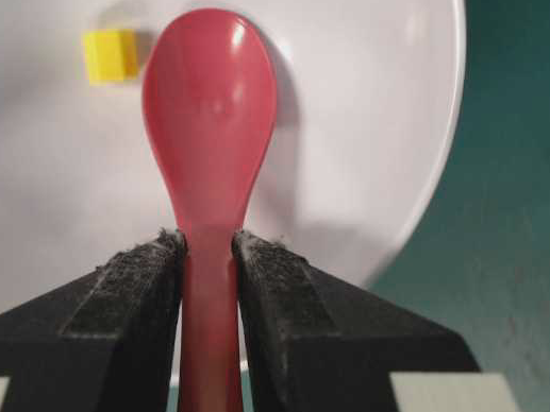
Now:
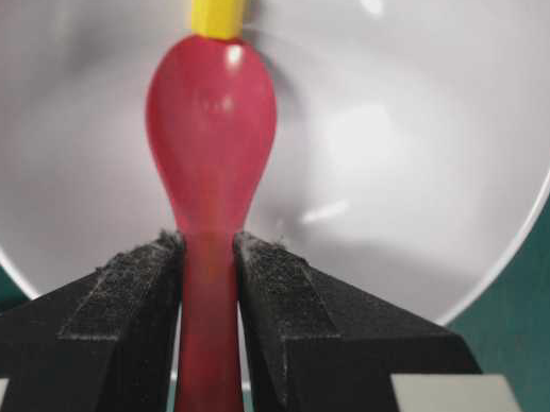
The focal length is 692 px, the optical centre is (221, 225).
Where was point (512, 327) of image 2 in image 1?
[544, 250]
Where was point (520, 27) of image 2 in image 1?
out of view
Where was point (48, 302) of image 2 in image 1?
on the gripper
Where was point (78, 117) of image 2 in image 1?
[10, 155]
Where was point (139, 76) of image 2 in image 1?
[65, 101]
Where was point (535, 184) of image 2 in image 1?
[449, 72]
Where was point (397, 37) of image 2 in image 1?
out of view
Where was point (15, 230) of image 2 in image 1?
out of view
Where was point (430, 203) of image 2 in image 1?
[371, 134]
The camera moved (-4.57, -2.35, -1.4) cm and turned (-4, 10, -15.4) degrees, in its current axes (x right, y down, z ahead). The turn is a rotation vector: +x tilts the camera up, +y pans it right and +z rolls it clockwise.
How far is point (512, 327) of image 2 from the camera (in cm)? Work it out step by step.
Match in image 1: (544, 250)
Lens distortion: small
With the camera's turn undone = (544, 250) rotated by (4, -10, 15.4) degrees = (397, 266)
Parallax in x = 397 - 512 = -115 px
Pixels from centre = 397 - 221 = 176 px
Depth = (focal length * move right - pixels from centre * move ahead) / parallax = (692 * (-4.57) - 176 * (-1.4)) / (-115) = (-3162.44 - (-246.4)) / (-115) = -2916.04 / (-115) = 25.4 cm
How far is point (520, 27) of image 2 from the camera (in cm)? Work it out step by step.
Match in image 1: out of view, so can't triangulate
Estimated depth ≈ 17.2 cm
